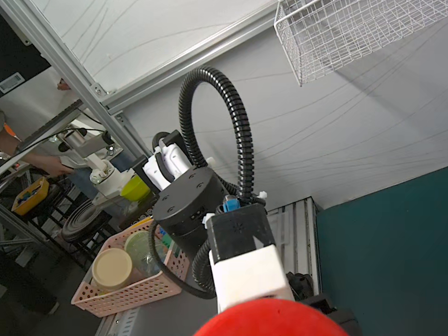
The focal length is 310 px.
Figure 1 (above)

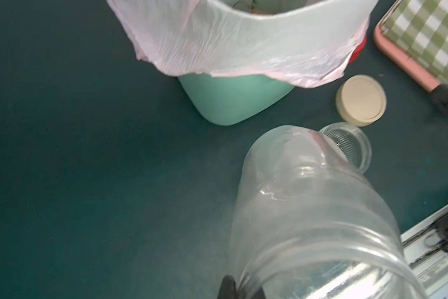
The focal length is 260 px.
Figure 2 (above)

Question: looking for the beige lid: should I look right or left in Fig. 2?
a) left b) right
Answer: b) right

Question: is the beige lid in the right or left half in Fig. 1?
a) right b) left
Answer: b) left

